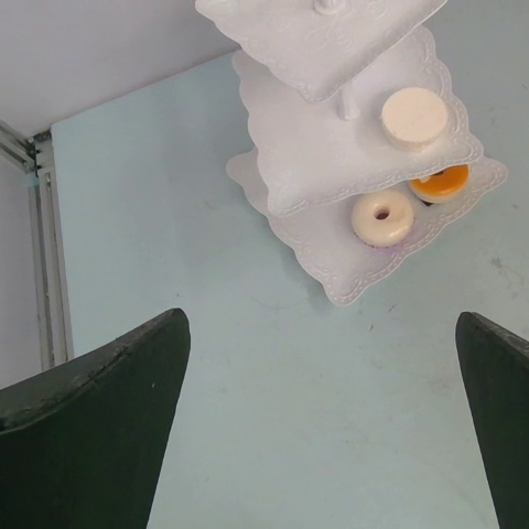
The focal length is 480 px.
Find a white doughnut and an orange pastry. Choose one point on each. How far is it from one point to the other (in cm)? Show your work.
White doughnut: pixel (381, 215), depth: about 52.8 cm
Orange pastry: pixel (436, 187), depth: about 51.5 cm
Offset in the image plane: about 6.5 cm
Depth offset = 52.8 - 51.5 = 1.3 cm
Straight-line distance = sqrt(offset in the image plane^2 + depth offset^2) = sqrt(6.5^2 + 1.3^2) = 6.6 cm
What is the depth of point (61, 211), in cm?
64.4
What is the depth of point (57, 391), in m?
0.083
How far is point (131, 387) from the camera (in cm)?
10.5
